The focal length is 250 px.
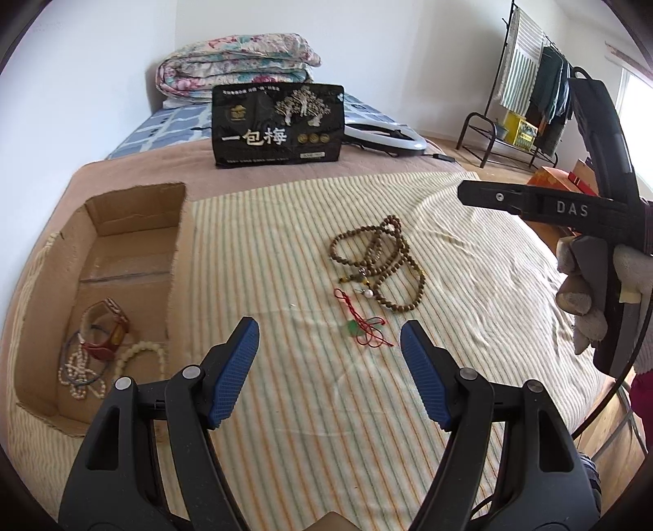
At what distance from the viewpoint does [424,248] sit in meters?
0.30

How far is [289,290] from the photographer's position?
238 mm

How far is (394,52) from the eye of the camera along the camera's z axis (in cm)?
127.7

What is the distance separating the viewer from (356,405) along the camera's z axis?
0.17 meters

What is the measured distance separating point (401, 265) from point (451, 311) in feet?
0.25

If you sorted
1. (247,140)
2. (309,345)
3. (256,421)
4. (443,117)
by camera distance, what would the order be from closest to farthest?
1. (256,421)
2. (309,345)
3. (247,140)
4. (443,117)

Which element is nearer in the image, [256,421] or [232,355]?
[232,355]

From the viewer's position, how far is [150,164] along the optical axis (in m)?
0.39

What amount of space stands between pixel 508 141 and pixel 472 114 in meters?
0.46

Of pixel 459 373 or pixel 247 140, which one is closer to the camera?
pixel 459 373

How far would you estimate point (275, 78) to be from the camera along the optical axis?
90.4cm

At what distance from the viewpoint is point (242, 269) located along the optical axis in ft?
0.81

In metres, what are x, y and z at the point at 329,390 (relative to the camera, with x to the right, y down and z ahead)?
(0.001, 0.103, 0.177)

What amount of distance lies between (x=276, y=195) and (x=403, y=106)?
1.80 meters

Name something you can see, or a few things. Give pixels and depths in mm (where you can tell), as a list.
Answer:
- green pendant (361,327): 215 mm
- cardboard box (135,213): 242 mm
- coiled brown bead necklace (380,266)

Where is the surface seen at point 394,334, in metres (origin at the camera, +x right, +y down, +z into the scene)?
(0.062, 0.070, 0.219)

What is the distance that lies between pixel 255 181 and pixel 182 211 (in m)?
0.18

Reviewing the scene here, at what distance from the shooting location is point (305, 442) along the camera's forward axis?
14.6cm
